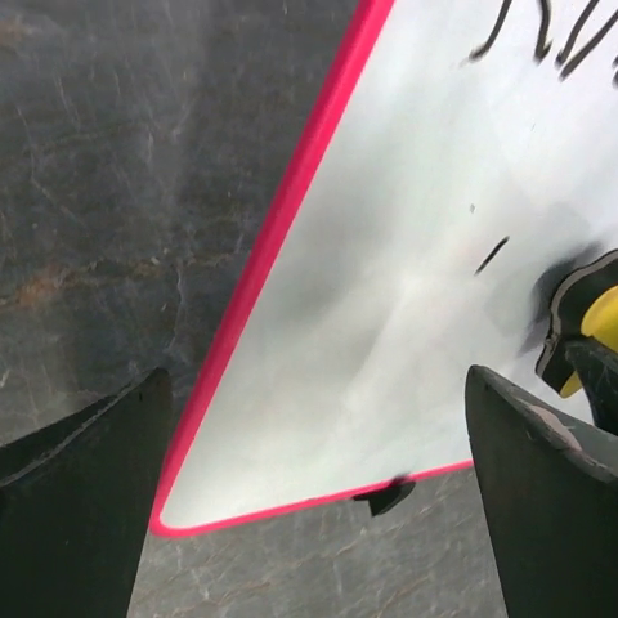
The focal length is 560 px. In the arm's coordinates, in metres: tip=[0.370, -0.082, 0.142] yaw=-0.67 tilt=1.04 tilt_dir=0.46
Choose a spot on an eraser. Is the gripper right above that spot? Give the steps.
Eraser: pixel (612, 316)
Spot straight below the gripper: (248, 369)
Error right in the picture ≈ 0.131 m
Error up in the picture ≈ 0.016 m
Picture right, in the arm's axes = (cos(yaw), sin(yaw)) = (cos(-0.67), sin(-0.67)) = (0.784, -0.621)
Picture up, in the arm's axes = (-sin(yaw), cos(yaw)) = (0.621, 0.784)
Move = error right · picture right + error up · picture up = 0.131 · (0.784, -0.621) + 0.016 · (0.621, 0.784) = (0.113, -0.069) m
Target = tip + move = (0.370, -0.082) + (0.113, -0.069) = (0.483, -0.151) m
Distance to move = √(0.113² + (-0.069)²) = 0.132 m
Lined up (within 0.02 m)? 0.132 ≥ 0.02, so no
